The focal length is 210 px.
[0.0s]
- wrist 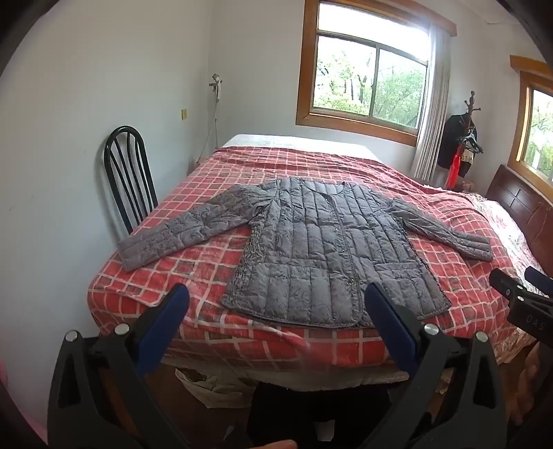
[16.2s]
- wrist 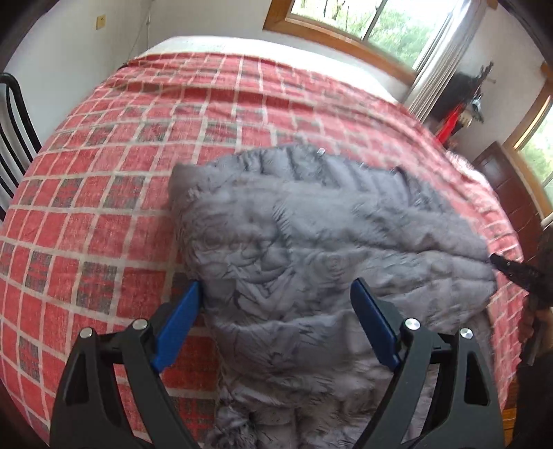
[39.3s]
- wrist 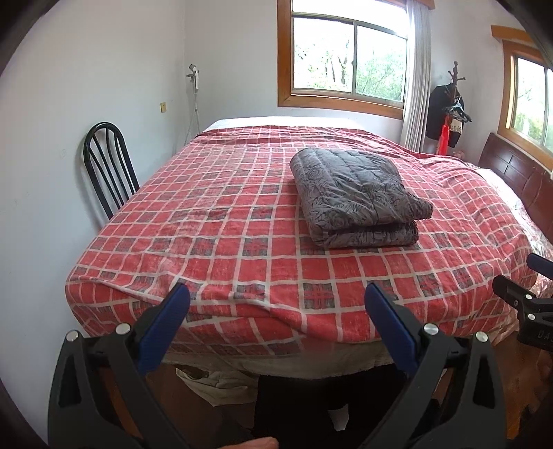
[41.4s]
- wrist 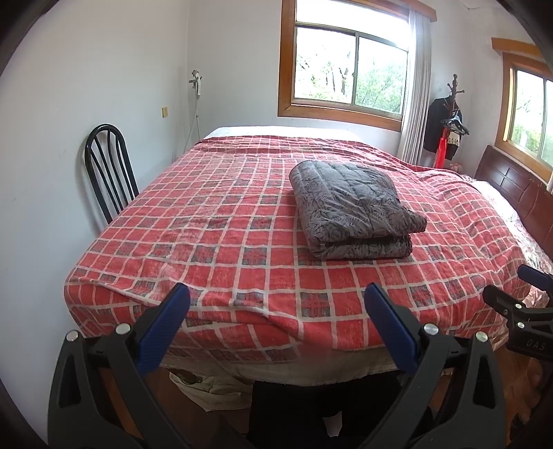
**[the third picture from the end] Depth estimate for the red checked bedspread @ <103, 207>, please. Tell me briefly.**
16.2 centimeters or so.

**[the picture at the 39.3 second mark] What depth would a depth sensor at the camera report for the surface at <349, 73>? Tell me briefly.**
The depth is 172.1 centimeters.

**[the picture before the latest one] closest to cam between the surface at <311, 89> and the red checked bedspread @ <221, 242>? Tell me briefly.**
Closer: the red checked bedspread @ <221, 242>

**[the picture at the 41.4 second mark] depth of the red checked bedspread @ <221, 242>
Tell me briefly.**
It's about 32.5 centimeters away.

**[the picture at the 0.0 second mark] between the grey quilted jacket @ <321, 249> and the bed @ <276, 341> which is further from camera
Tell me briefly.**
The grey quilted jacket is more distant.

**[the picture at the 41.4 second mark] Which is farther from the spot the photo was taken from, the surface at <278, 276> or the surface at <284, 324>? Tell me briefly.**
The surface at <278, 276>, by depth.

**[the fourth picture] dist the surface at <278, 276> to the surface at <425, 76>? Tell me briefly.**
Around 261.1 centimeters.

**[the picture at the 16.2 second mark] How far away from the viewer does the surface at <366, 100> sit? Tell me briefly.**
The surface at <366, 100> sits about 48.3 centimeters away.

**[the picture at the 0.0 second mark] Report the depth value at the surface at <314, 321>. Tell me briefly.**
About 31.6 centimeters from the camera.

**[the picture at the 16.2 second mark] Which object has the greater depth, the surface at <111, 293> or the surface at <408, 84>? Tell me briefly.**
The surface at <408, 84> is further away.

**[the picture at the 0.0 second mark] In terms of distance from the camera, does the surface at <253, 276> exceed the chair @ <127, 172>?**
No.

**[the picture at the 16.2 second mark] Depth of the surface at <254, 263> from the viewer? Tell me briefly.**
The camera is 13.3 centimeters from the surface at <254, 263>.

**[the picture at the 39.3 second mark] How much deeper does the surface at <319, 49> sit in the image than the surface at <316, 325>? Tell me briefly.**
Something like 137.1 centimeters.

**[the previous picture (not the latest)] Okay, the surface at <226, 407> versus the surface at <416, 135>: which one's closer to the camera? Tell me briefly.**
The surface at <226, 407>, it seems.

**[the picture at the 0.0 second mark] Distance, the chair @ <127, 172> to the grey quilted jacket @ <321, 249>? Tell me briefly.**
roughly 113.2 centimeters

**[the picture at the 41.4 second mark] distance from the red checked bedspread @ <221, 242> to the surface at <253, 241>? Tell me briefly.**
I'd say 5.1 centimeters.

